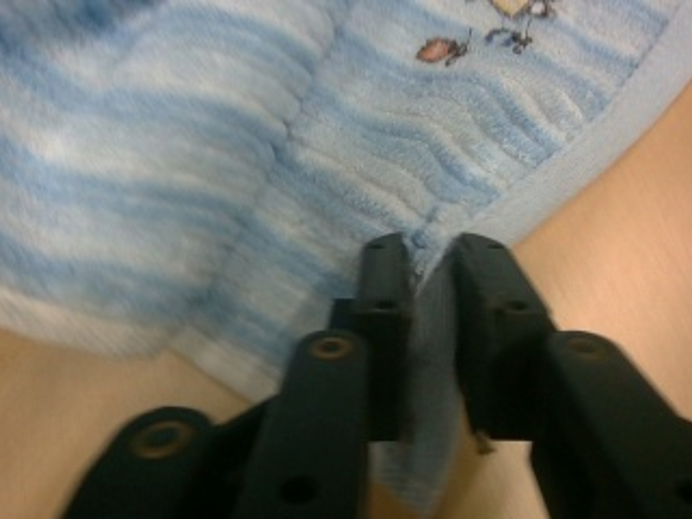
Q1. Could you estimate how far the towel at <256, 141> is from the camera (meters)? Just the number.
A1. 0.118

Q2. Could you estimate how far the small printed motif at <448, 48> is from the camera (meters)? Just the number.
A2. 0.125

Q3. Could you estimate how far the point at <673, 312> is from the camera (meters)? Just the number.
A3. 0.118

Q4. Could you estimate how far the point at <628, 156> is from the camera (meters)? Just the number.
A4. 0.116

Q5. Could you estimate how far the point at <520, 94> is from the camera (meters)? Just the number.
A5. 0.121

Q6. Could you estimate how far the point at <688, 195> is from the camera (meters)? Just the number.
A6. 0.124

